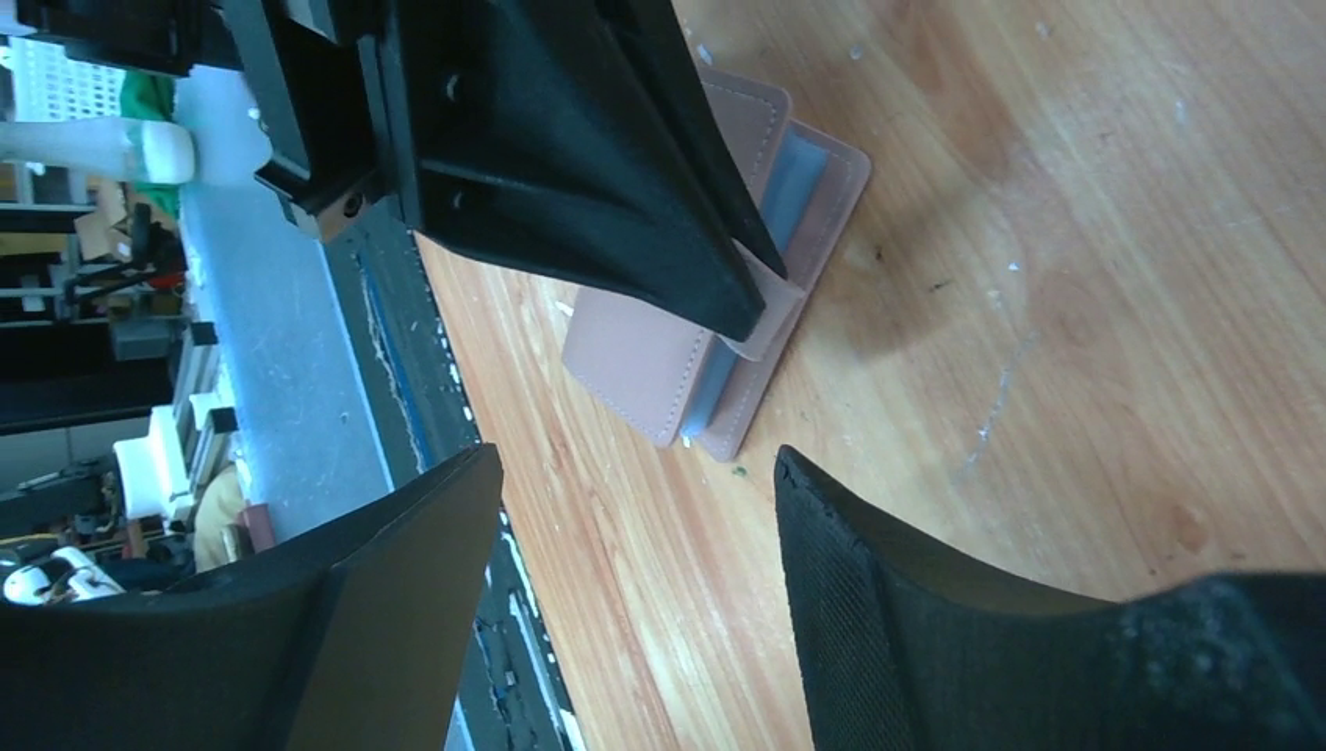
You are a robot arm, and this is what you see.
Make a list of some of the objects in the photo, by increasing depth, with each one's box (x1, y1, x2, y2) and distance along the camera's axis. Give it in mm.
white plastic bottle: [0, 117, 195, 185]; 732 mm
cardboard box: [75, 177, 178, 261]; 3839 mm

